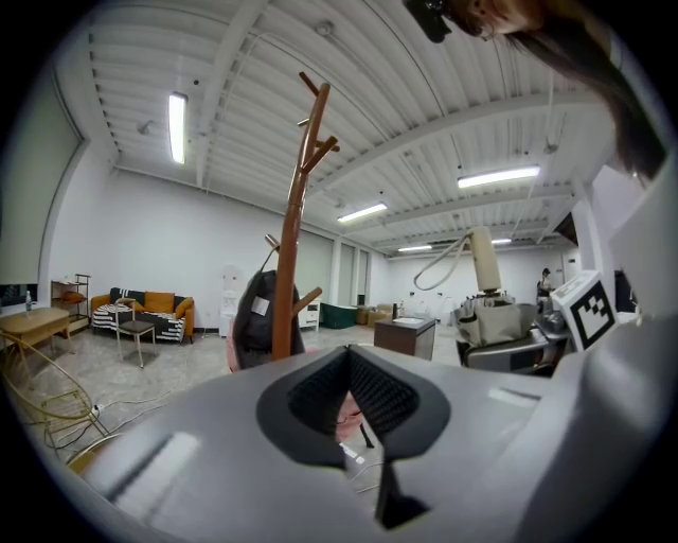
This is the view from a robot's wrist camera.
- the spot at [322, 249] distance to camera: 442 centimetres
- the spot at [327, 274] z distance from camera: 454 centimetres
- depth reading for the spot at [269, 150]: 178 centimetres
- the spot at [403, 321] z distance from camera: 163 centimetres
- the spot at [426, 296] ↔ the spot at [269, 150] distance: 578 centimetres
